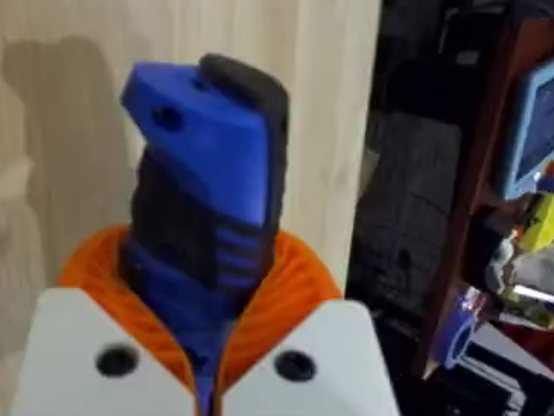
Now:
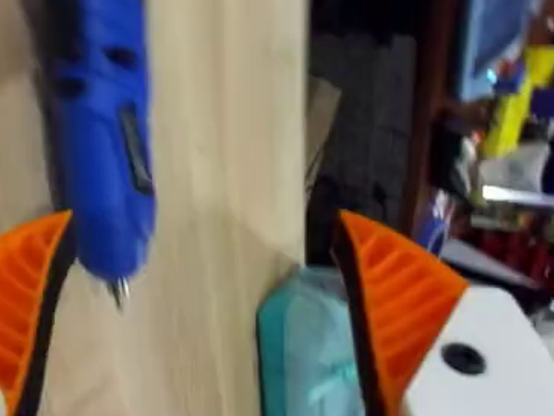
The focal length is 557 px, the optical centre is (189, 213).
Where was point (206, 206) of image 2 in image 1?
hidden
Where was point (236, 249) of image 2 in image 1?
hidden
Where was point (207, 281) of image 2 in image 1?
hidden
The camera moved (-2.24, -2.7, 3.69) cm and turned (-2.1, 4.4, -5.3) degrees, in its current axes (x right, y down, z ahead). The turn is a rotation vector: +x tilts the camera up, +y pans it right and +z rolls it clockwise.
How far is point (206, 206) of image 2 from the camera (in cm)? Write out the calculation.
Same point in image 1: hidden, so can't triangulate
Depth: about 26.0 cm
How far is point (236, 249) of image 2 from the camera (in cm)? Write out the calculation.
Same point in image 1: hidden, so can't triangulate
Depth: about 29.8 cm
